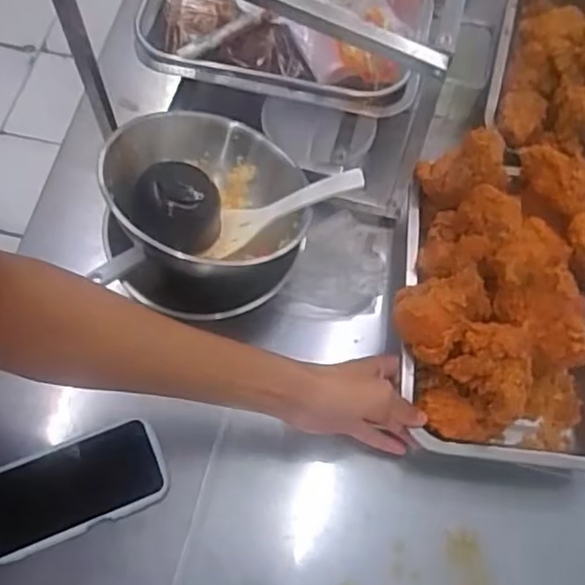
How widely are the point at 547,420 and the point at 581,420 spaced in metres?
0.03

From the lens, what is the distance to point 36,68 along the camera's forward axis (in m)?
1.81

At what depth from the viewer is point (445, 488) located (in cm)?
62.5

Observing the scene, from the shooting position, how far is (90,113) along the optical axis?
0.71 meters

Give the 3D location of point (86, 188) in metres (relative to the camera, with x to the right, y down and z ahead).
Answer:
(-0.237, -0.119, 0.742)

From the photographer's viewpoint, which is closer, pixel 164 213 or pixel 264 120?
pixel 164 213

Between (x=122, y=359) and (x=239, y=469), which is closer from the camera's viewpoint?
(x=122, y=359)

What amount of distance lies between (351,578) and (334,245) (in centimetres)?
32.7

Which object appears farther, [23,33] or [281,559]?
[23,33]

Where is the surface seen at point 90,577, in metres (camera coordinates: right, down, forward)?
(-0.182, 0.257, 0.564)

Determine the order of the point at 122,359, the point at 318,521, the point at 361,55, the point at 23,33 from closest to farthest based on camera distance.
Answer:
the point at 122,359, the point at 318,521, the point at 361,55, the point at 23,33

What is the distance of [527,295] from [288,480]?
27.8cm

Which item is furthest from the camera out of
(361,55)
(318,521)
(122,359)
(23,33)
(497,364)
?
(23,33)

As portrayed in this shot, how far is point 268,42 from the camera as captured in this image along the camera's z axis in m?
0.70

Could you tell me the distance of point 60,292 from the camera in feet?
1.41

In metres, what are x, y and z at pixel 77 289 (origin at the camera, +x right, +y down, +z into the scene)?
(-0.147, -0.002, 0.438)

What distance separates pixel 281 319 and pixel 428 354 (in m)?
0.17

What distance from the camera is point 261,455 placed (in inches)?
24.91

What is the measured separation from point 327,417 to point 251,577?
0.17m

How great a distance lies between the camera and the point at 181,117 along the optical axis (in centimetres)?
64.5

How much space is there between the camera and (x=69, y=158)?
728 mm

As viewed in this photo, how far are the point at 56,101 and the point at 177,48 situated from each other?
1.23 meters

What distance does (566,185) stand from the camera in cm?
63.0
